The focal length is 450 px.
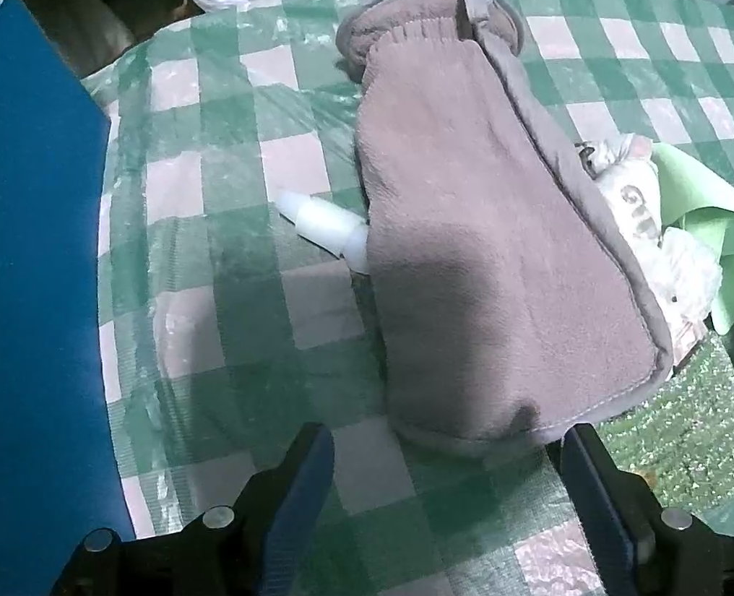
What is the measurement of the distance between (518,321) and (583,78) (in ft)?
0.592

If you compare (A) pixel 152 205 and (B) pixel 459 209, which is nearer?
(B) pixel 459 209

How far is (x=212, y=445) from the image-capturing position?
15.8 cm

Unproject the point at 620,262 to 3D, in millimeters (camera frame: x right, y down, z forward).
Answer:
(94, -14, 145)

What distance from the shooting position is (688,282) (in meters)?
0.148

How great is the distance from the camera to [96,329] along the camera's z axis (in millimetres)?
175

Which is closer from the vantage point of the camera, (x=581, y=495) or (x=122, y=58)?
(x=581, y=495)

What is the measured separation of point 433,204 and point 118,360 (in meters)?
0.147

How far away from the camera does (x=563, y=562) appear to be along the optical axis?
5.76 inches

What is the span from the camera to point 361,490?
161 millimetres

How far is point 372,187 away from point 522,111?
0.232 ft

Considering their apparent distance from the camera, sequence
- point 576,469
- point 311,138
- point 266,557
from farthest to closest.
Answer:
point 311,138
point 576,469
point 266,557

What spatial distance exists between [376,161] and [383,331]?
0.064 m

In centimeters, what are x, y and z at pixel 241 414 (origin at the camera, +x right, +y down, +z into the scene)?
(-5.0, 4.4, 16.4)

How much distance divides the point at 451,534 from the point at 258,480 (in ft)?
0.338

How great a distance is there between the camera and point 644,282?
142mm

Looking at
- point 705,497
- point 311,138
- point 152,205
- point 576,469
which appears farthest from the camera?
point 311,138

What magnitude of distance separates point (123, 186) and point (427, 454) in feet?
0.619

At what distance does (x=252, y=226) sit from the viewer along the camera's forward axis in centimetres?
18.9

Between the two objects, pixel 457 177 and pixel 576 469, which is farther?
pixel 457 177

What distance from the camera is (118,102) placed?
0.688 ft

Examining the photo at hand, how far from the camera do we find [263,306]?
0.179 meters

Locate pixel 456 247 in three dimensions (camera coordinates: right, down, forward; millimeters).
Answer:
(31, -18, 153)
